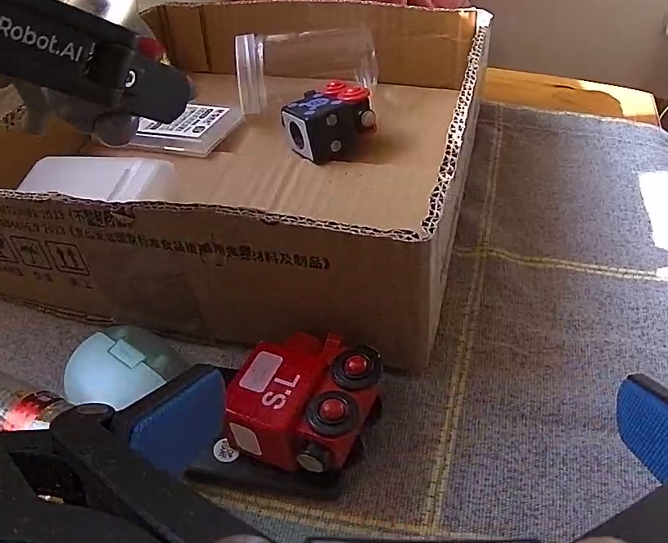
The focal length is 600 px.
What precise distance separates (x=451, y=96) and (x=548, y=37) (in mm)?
1122

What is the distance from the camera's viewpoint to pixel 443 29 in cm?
38.8

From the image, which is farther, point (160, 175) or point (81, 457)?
point (160, 175)

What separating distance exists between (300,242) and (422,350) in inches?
2.69

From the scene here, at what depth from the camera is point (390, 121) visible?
0.384 meters

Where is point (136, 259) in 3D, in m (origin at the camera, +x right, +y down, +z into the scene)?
(-0.083, -0.004, 0.247)

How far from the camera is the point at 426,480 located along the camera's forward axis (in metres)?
0.223

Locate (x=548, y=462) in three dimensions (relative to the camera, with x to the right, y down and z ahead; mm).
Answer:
(82, 76, 222)

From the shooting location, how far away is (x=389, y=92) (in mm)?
414

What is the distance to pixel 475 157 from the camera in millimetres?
370

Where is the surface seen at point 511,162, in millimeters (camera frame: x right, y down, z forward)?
(110, -68, 366)

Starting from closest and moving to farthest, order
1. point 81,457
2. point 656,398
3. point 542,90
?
1. point 81,457
2. point 656,398
3. point 542,90

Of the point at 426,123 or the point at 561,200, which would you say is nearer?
the point at 561,200

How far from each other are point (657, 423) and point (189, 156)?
1.018 feet

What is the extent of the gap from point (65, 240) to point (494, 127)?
0.281 metres

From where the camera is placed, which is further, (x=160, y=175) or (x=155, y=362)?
(x=160, y=175)

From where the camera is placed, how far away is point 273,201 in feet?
1.055

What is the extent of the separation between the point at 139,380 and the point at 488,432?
14.3 centimetres

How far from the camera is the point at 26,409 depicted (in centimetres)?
20.4

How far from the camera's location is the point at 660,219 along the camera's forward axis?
31.9 centimetres

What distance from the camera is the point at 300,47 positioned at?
0.373 meters

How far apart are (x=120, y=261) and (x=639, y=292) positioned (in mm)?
246

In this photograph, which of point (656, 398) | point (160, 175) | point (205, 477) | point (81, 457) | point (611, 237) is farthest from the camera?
point (611, 237)
